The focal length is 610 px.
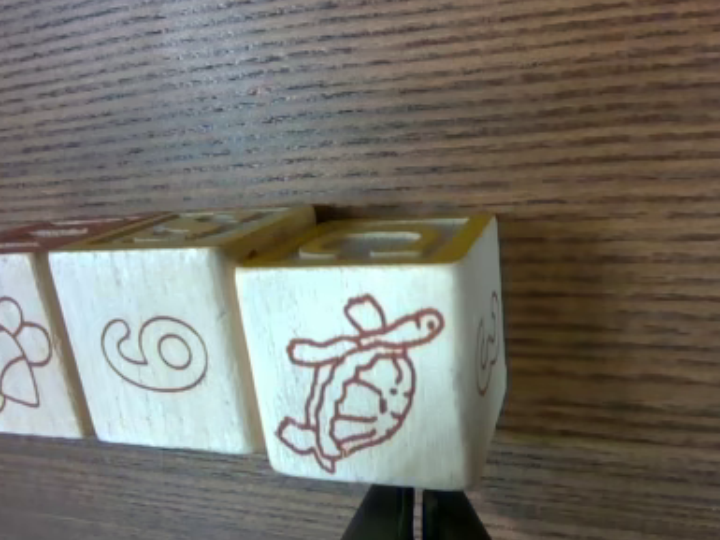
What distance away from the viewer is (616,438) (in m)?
0.098

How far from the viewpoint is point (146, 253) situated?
8.3cm

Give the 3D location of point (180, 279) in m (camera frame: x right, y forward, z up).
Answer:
(-0.023, 0.082, -0.001)

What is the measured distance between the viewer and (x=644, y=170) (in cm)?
8.5

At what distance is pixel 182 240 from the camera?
0.293 feet

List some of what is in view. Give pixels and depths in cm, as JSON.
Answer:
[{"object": "turtle cube", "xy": [367, 378], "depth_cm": 7.7}]

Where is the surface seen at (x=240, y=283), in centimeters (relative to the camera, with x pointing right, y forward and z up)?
(-1.5, 7.9, -0.2)

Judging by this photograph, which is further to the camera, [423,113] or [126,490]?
[126,490]

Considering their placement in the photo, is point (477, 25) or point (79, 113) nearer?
point (477, 25)

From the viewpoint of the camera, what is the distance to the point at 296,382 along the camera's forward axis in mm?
81

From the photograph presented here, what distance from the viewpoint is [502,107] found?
9.0 centimetres

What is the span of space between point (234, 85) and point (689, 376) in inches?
3.46

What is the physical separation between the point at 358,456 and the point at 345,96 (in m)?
0.055

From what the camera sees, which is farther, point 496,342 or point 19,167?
point 19,167

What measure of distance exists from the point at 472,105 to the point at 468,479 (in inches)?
2.13

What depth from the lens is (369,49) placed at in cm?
9.4

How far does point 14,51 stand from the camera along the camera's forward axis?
4.68 inches
